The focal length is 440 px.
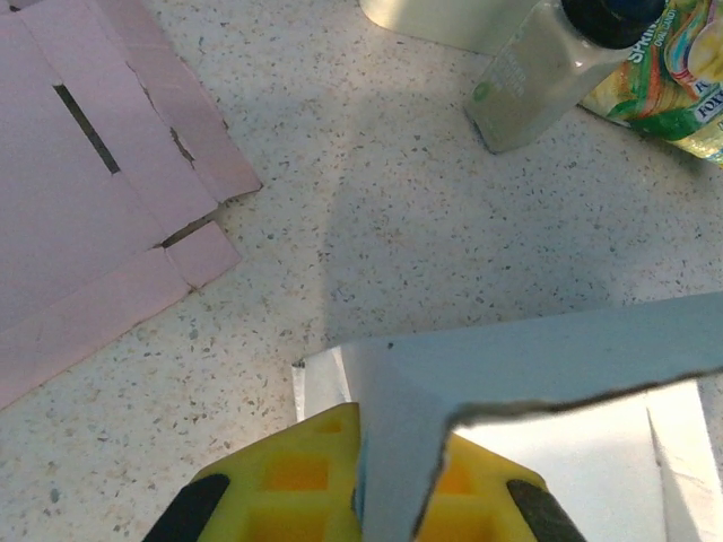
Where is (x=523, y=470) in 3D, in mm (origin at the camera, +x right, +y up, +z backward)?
(24, -30, -65)

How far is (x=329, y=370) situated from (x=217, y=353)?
0.06 m

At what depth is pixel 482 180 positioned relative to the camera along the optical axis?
0.894 ft

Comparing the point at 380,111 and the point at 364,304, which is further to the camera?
the point at 380,111

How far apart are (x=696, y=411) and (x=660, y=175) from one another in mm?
159

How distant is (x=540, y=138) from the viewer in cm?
29.1

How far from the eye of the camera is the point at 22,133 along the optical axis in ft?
0.66

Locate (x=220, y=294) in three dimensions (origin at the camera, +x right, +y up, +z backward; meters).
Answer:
(-0.071, -0.012, -0.221)

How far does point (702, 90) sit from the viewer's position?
0.28 m

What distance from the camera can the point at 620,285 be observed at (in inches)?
10.81

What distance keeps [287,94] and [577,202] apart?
0.20 meters

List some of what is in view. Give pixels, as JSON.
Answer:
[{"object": "box", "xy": [542, 361]}]

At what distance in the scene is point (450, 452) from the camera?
0.230 ft

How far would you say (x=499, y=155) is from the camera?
0.28 m

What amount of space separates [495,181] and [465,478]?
0.24 meters

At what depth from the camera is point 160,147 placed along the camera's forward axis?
0.21m

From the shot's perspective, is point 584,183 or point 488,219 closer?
point 488,219

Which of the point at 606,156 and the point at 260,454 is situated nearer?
the point at 260,454
